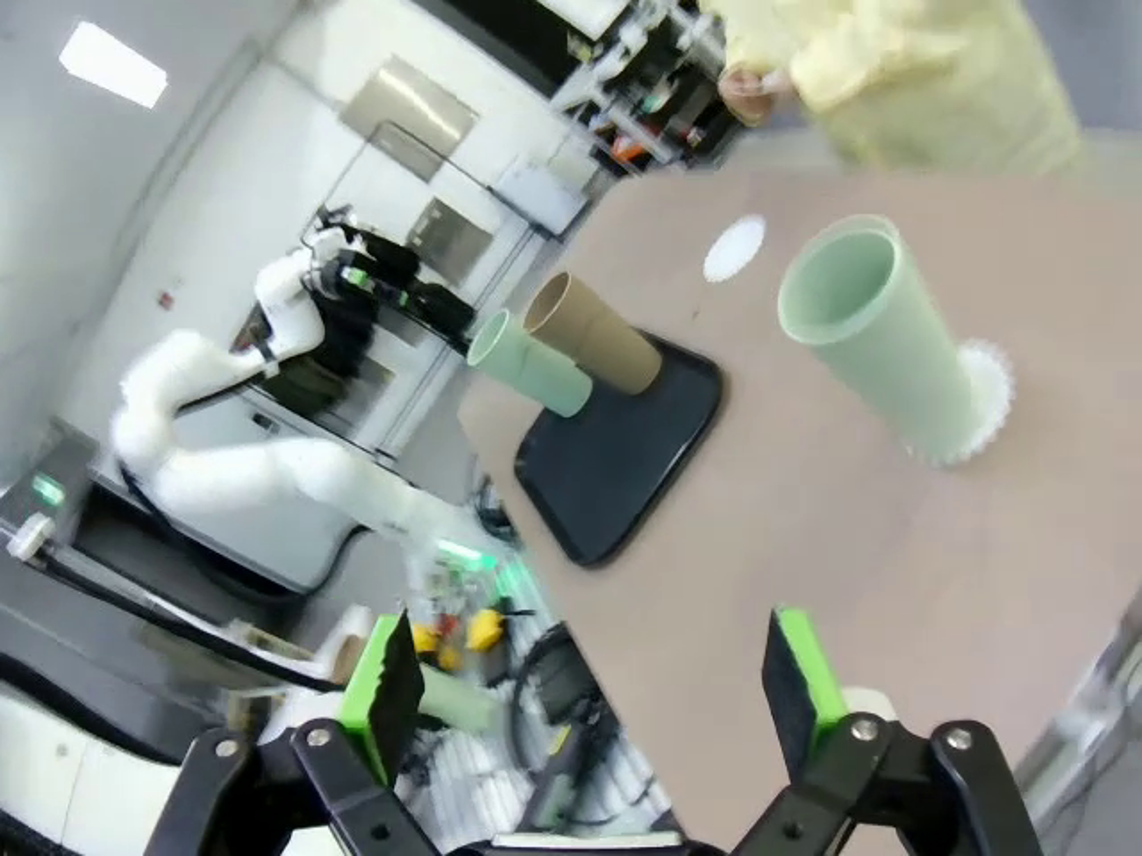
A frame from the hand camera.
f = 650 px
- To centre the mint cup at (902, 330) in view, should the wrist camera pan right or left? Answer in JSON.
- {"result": "right"}
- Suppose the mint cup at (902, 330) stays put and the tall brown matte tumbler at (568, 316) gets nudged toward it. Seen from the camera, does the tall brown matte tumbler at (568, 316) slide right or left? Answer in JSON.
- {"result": "right"}
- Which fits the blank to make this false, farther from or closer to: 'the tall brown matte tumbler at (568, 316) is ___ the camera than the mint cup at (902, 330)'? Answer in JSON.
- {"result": "closer to"}
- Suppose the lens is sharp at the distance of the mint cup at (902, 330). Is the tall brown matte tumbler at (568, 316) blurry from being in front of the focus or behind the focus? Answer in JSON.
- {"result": "behind the focus"}
